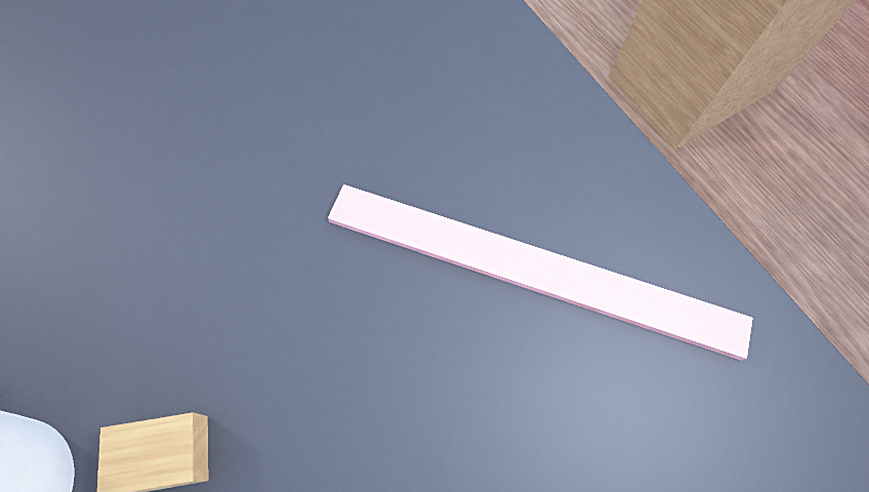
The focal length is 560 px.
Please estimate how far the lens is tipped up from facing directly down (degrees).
22
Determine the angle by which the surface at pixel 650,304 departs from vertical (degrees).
90
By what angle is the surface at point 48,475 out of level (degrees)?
87
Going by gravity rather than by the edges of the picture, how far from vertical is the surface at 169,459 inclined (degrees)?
90
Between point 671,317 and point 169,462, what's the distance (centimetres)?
32
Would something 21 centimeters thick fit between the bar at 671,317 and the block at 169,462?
no
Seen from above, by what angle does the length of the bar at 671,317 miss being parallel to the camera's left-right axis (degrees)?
20
